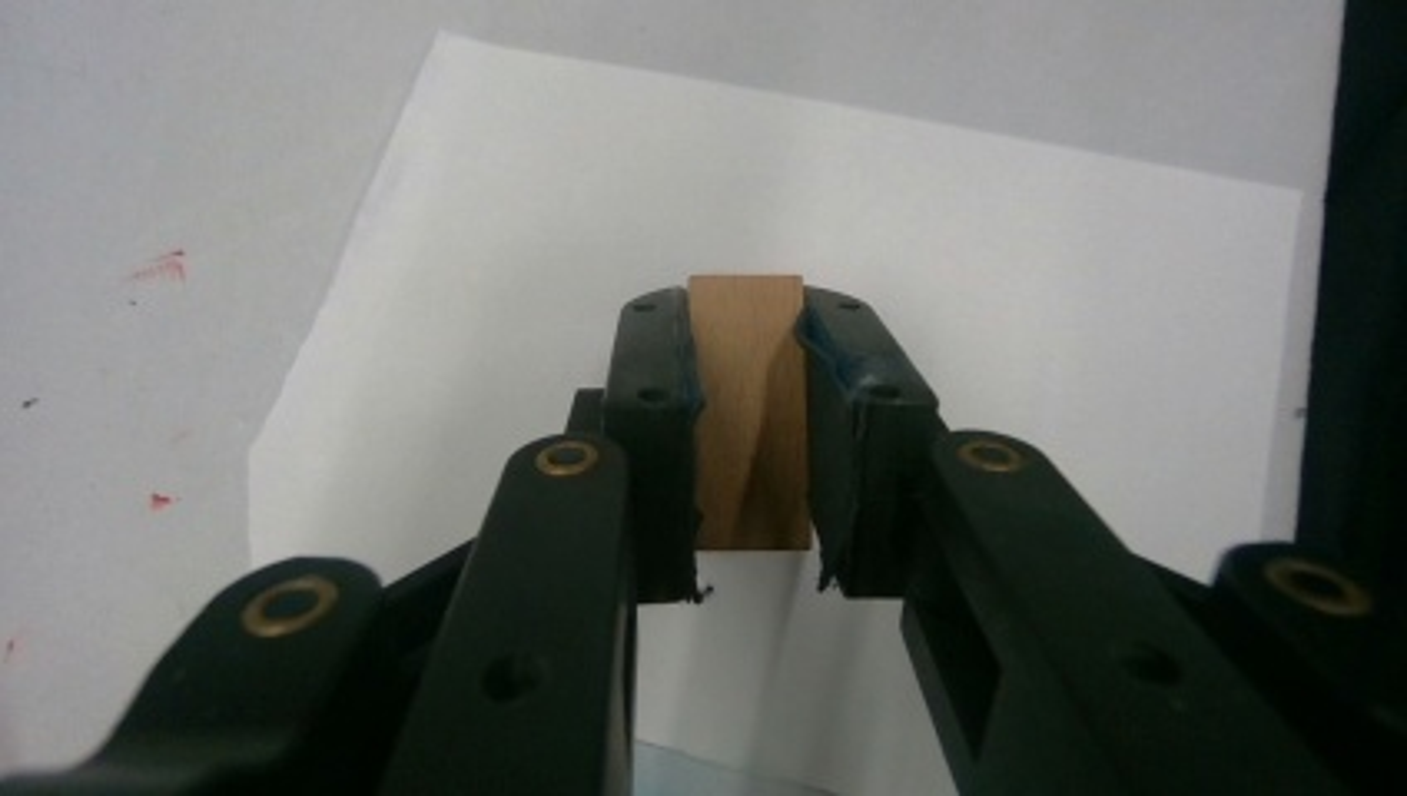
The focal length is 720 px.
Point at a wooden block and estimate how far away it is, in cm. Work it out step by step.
Location: (751, 406)
Edges: (746, 275), (751, 547)
Apparent size = √((751 - 746)² + (547 - 275)²) = 272 px
Real size ≈ 3.8 cm
Distance = focal length · real size / apparent size = 720 · 3.8 / 272 = 10.1 cm
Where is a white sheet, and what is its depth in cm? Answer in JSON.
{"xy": [1063, 313], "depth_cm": 11.7}
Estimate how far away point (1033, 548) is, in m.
0.064
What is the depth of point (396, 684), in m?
0.065
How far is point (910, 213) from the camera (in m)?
0.122
